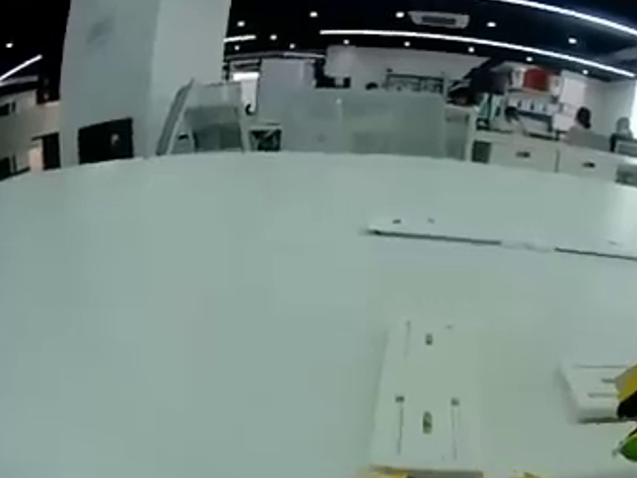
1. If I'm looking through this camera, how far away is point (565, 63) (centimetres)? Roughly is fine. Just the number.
457
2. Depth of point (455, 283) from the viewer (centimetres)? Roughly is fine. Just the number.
26
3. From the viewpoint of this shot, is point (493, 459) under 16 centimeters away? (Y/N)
Y.
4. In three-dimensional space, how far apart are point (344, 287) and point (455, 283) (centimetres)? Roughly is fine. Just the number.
8
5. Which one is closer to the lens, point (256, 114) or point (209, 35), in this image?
point (256, 114)
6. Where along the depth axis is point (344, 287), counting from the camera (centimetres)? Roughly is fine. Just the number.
26
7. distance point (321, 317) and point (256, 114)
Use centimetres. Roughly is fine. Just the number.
223
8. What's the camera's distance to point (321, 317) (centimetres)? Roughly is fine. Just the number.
22
